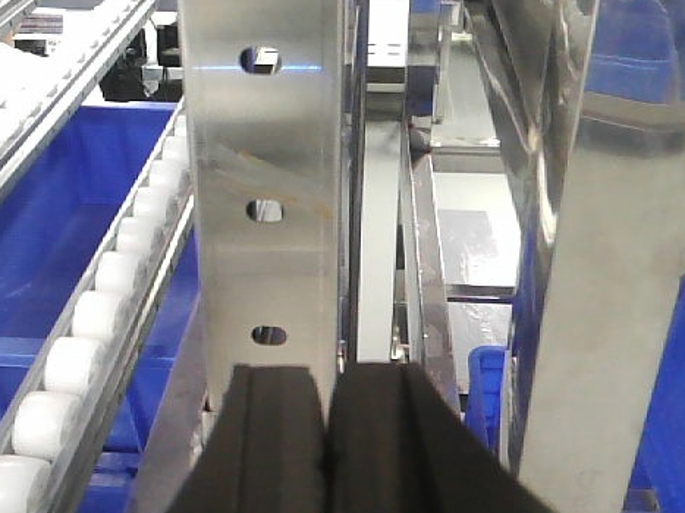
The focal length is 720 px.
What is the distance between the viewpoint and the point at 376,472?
88 mm

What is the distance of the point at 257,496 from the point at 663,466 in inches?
24.13

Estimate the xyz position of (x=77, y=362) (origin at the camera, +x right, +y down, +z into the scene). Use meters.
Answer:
(-0.124, 0.050, 0.341)

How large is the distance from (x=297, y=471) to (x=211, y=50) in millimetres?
157

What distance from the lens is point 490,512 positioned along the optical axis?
7.6 cm

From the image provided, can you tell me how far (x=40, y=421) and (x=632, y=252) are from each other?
245 millimetres

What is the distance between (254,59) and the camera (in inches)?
8.48

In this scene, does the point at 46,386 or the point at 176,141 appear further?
the point at 176,141

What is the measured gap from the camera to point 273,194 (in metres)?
0.238

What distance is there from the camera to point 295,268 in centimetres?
25.2

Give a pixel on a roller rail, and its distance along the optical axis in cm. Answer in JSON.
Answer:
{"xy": [78, 343], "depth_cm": 34.8}

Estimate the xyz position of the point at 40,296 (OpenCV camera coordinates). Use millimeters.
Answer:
(-361, 48, 867)

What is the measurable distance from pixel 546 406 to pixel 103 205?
85.5cm

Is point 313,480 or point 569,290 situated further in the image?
point 569,290

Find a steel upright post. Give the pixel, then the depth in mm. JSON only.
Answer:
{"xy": [261, 123], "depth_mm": 225}

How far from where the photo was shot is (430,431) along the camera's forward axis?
91 millimetres

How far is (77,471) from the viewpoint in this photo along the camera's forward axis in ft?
1.044

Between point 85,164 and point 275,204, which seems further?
point 85,164

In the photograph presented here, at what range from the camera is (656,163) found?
8.32 inches
